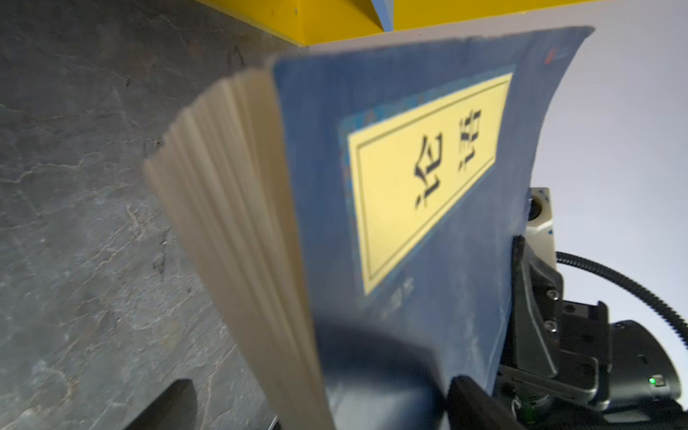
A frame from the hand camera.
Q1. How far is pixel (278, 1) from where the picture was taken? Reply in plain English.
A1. Depth: 37.2cm.

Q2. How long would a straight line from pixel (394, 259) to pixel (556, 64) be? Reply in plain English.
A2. Looks like 14.0cm.

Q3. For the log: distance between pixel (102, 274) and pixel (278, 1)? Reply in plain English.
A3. They're about 35.2cm apart.

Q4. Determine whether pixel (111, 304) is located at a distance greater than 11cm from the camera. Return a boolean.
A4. true

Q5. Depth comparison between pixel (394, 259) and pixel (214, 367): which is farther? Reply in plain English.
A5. Pixel (214, 367) sits farther back.

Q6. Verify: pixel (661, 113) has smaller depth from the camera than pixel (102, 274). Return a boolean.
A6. false

